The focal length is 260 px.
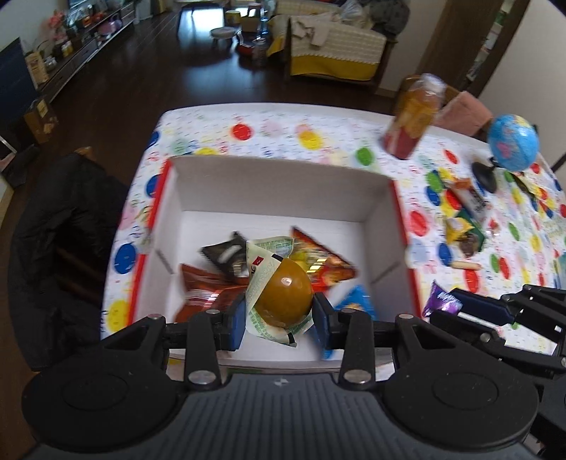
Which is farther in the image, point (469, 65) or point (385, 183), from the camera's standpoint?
point (469, 65)

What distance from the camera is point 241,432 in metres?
0.043

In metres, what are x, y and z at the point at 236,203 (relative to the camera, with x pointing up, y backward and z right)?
(0.043, -0.355, -0.059)

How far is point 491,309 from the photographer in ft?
0.460

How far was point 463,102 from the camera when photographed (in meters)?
0.715

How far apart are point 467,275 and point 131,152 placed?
1.639 metres

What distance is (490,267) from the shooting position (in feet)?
1.282

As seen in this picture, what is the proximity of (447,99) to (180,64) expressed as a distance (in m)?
2.164

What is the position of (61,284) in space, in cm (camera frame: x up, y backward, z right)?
(-8.9, -35.9, -40.3)

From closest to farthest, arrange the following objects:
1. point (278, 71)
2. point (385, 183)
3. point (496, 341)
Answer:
1. point (496, 341)
2. point (385, 183)
3. point (278, 71)

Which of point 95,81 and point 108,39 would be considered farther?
point 108,39

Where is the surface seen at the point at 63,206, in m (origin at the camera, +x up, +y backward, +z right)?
(0.051, -0.347, -0.377)

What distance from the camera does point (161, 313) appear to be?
272 millimetres

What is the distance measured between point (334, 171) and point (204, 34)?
123.28 inches

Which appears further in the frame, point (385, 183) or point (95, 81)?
point (95, 81)

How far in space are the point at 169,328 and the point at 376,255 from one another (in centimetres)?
30.2

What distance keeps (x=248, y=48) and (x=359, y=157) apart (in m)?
2.155

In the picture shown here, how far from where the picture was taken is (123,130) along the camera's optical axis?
4.648 ft

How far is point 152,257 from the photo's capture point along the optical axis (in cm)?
24.2

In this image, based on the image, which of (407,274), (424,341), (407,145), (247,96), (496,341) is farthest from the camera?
(247,96)

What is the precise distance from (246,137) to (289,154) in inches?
3.41

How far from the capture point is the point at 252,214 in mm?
375

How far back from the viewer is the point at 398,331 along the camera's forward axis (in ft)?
0.287
